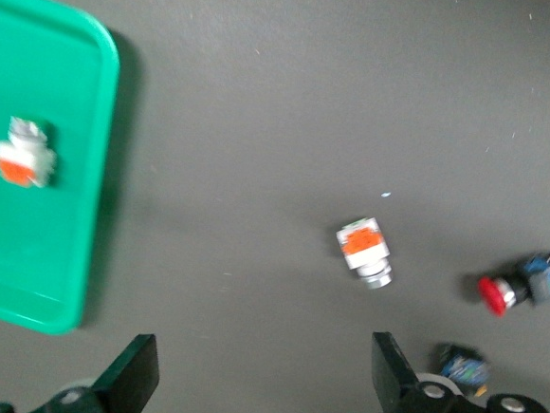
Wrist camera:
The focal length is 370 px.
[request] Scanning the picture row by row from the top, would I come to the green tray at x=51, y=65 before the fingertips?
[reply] Yes.
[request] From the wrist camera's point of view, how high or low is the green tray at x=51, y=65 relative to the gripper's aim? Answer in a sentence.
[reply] Offset is 190 millimeters up.
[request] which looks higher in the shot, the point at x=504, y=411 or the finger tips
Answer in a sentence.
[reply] In the shot, the finger tips appear higher than the point at x=504, y=411.
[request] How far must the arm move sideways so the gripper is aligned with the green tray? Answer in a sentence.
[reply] It's 214 millimeters to the left.
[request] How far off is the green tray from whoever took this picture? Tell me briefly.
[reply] Maybe 343 millimeters.
